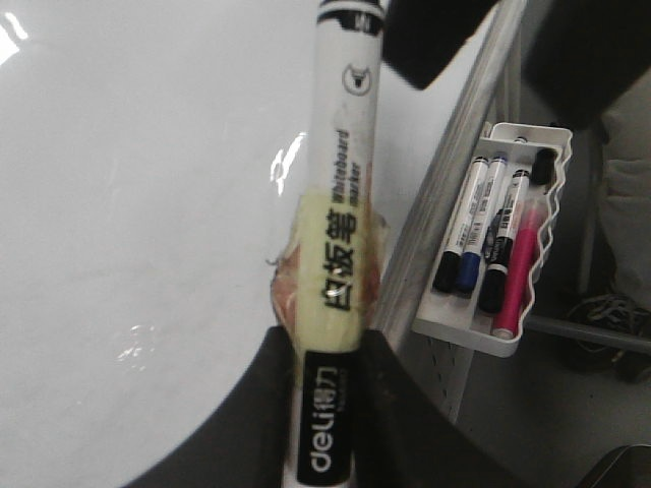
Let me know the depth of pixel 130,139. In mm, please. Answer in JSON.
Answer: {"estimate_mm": 187}
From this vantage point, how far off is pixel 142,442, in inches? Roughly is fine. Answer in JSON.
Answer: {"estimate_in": 6}
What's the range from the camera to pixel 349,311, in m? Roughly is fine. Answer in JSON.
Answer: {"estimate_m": 0.10}
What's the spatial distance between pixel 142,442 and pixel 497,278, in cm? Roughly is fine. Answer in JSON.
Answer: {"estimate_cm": 31}
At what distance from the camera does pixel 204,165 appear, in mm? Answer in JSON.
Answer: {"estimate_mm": 197}
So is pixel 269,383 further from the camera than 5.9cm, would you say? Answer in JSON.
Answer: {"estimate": true}
